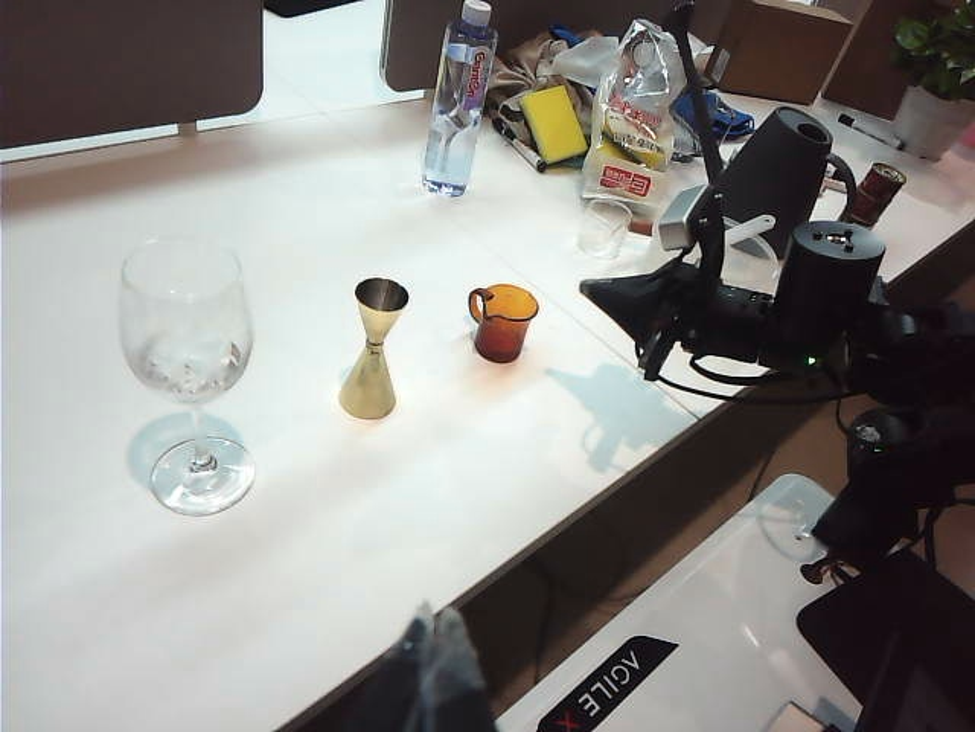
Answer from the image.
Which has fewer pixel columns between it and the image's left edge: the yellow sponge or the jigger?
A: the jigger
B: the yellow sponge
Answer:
A
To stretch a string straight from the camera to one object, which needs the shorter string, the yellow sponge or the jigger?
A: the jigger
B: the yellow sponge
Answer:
A
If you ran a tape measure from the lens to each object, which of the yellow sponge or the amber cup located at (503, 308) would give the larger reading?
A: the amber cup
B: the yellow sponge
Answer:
B
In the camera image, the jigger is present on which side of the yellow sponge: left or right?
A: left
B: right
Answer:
A
